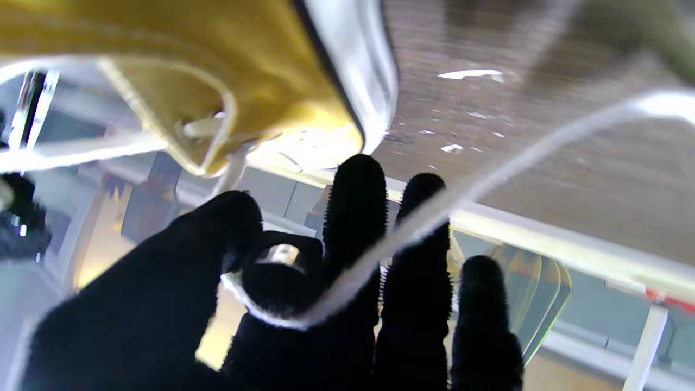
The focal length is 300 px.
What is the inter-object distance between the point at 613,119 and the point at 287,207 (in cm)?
51.4

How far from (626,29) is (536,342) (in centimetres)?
47.5

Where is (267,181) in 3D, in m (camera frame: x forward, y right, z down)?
(0.609, -0.141, -0.060)

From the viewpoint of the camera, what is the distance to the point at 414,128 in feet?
0.72

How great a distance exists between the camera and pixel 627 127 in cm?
11.9

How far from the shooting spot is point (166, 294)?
6.0cm

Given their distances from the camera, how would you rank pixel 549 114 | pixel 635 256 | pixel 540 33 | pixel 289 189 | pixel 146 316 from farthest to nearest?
1. pixel 289 189
2. pixel 635 256
3. pixel 549 114
4. pixel 540 33
5. pixel 146 316

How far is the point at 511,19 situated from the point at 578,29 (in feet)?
0.06

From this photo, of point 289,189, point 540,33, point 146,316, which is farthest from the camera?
point 289,189

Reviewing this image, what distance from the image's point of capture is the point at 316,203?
56.3 cm

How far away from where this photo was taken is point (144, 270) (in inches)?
2.43

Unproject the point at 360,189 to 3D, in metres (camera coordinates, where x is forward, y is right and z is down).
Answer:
(0.093, 0.007, -0.007)

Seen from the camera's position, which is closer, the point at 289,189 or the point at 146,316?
the point at 146,316

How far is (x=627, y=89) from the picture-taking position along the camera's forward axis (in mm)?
97

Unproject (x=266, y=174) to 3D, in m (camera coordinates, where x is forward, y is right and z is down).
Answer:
(0.615, -0.146, -0.074)

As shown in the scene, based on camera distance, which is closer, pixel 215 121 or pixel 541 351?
pixel 215 121

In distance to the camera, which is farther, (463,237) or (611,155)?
(463,237)

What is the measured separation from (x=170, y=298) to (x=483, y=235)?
477 millimetres

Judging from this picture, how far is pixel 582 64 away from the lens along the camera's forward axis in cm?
9.4

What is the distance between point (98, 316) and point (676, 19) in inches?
5.52

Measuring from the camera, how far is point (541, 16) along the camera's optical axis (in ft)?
0.27

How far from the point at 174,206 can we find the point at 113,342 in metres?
0.67

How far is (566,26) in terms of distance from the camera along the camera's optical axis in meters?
0.08
